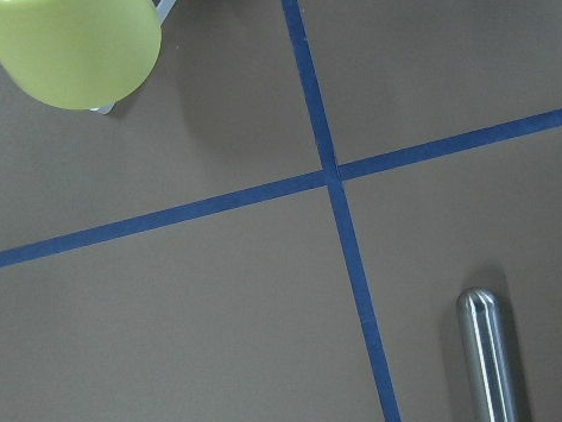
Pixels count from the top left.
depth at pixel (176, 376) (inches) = 14
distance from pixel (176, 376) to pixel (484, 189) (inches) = 9
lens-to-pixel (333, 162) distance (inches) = 13
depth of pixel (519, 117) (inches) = 13
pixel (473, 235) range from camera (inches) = 13
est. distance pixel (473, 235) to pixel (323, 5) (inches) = 7
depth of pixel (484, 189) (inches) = 13
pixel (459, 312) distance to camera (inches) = 13
